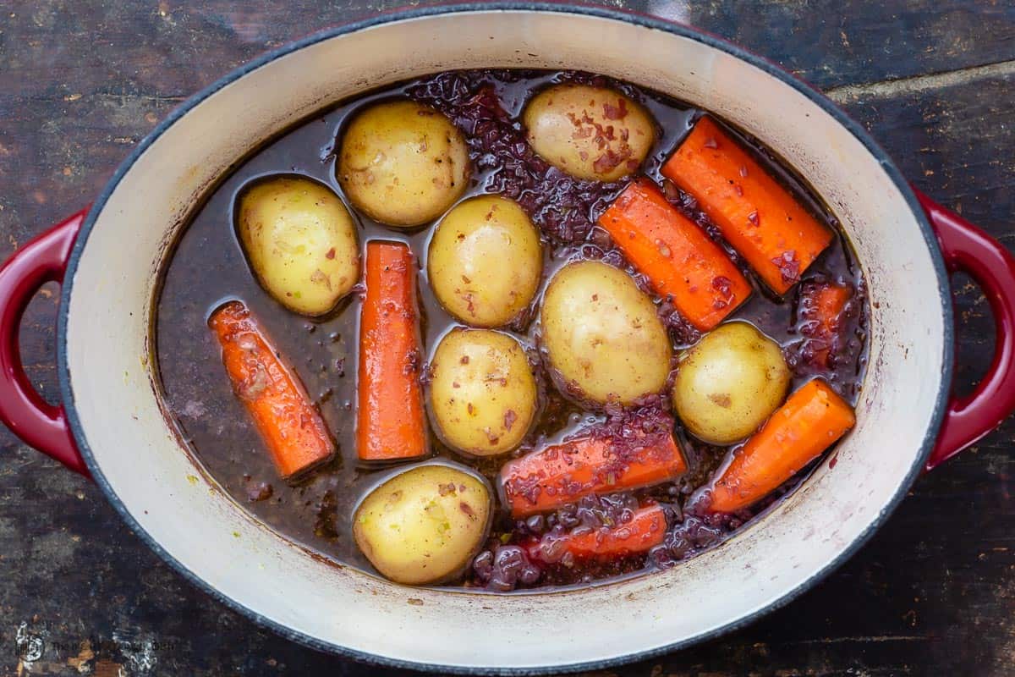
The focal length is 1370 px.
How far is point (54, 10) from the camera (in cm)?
56.6
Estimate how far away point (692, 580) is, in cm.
55.6
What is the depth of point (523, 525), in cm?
56.5
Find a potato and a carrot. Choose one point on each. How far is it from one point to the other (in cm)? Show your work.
Potato: pixel (603, 335), depth ≈ 53.6 cm
Carrot: pixel (389, 360), depth ≈ 55.2 cm
Difference in the image plane ≈ 8.5 cm
Depth difference = 55.2 - 53.6 = 1.6 cm
Total distance = sqrt(difference in the image plane^2 + depth difference^2) = sqrt(8.5^2 + 1.6^2) = 8.6 cm
